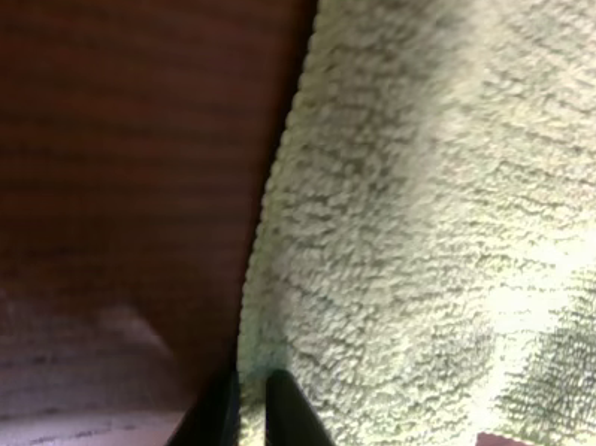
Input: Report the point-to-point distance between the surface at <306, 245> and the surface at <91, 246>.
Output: 3.8 centimeters.
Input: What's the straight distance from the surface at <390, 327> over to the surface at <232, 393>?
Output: 4.1 centimeters.
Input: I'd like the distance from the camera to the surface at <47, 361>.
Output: 7.3 centimeters.
